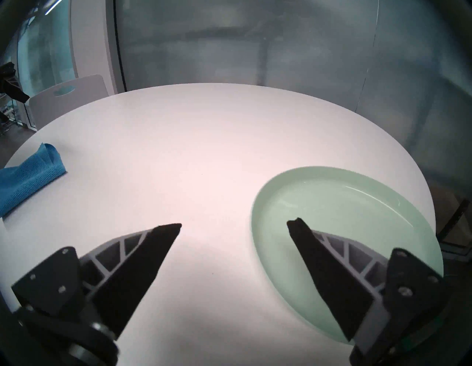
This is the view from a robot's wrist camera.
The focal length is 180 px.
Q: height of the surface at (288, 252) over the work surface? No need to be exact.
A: Measured up from the work surface, the surface at (288, 252) is at 0 cm.
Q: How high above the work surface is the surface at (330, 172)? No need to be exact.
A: Relative to the work surface, the height of the surface at (330, 172) is 2 cm.
